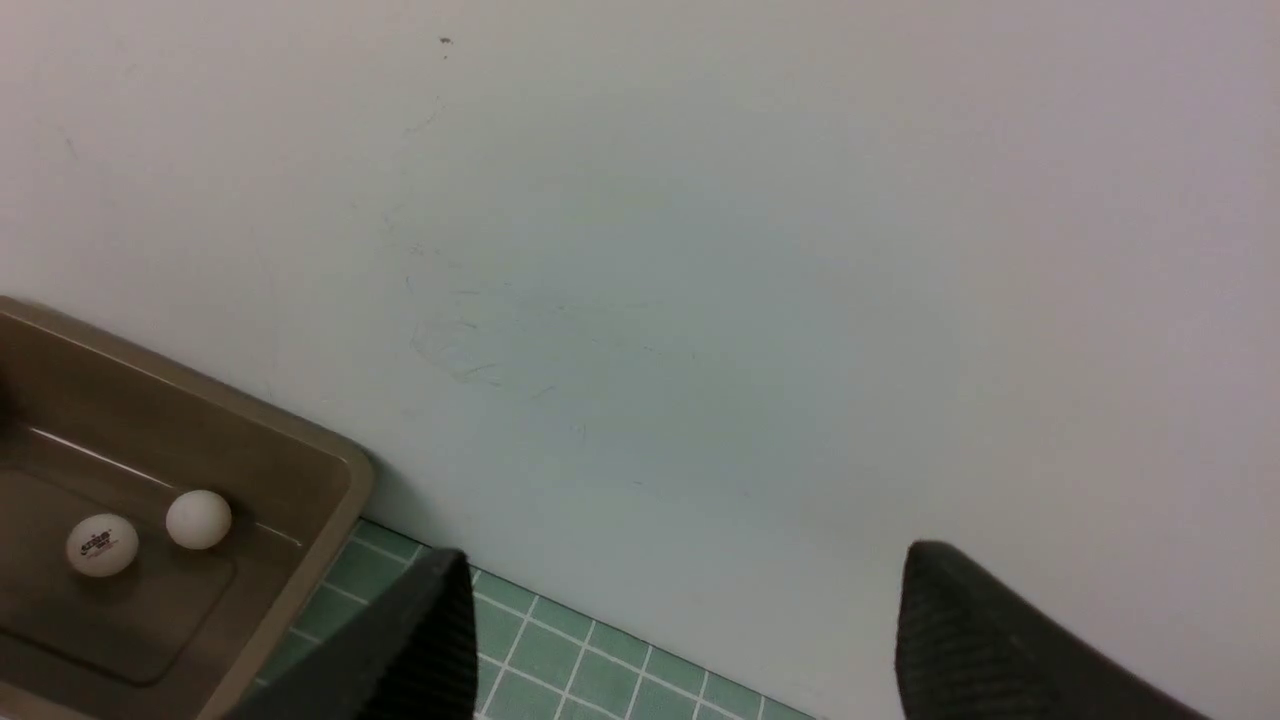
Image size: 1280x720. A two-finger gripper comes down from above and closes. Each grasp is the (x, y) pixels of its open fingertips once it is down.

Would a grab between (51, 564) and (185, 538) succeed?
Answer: No

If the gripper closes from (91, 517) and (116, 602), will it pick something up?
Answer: Yes

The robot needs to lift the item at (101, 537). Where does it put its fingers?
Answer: [[40, 546], [164, 579]]

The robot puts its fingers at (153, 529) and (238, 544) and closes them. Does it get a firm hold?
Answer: Yes

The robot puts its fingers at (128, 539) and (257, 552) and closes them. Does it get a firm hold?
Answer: No

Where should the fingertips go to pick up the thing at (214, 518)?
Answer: [[146, 506], [251, 553]]

